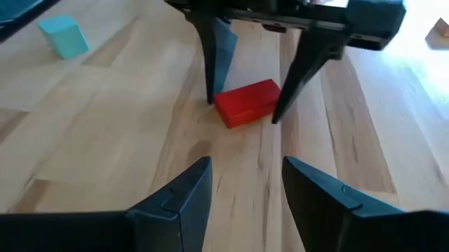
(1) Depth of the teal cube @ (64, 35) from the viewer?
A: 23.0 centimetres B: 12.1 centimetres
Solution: A
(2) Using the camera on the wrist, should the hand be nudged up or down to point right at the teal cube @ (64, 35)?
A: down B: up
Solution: B
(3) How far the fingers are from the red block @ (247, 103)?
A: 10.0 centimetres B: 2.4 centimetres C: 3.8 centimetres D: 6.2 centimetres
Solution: A
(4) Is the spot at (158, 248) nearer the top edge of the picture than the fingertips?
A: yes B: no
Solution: B
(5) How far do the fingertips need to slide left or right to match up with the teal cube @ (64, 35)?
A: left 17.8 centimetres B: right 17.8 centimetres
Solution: A
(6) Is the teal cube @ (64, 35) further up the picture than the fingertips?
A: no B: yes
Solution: B
